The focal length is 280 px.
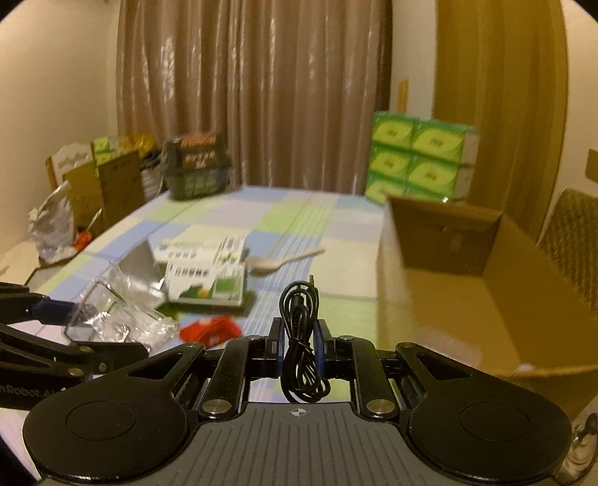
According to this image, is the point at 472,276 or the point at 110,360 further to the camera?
the point at 472,276

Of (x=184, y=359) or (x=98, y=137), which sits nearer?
(x=184, y=359)

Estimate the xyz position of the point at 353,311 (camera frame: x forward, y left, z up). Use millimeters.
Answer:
(368, -76, -72)

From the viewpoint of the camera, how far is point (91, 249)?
488mm

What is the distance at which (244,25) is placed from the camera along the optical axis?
1.134 meters

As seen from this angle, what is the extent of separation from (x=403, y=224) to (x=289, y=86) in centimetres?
132.7

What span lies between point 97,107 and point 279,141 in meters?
1.395

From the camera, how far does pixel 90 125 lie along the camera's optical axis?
140.8cm

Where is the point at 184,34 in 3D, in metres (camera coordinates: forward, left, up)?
(1.217, 0.696, 1.386)

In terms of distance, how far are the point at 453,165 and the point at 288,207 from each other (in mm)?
399

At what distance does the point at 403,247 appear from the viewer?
436 millimetres

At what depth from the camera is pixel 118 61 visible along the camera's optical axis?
4.276 feet

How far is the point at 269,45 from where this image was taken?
121.7 cm

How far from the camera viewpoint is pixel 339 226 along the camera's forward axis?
59.4cm

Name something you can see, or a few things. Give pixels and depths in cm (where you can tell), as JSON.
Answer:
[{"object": "coiled black cable", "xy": [301, 337]}, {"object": "brown curtains", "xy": [254, 94], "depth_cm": 138.2}, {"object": "open cardboard box", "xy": [411, 284]}, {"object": "red snack packet", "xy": [211, 329], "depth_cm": 30.3}]

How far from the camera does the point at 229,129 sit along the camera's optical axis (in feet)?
4.775

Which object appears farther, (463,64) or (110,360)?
(463,64)

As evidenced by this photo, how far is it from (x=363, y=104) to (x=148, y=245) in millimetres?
1344
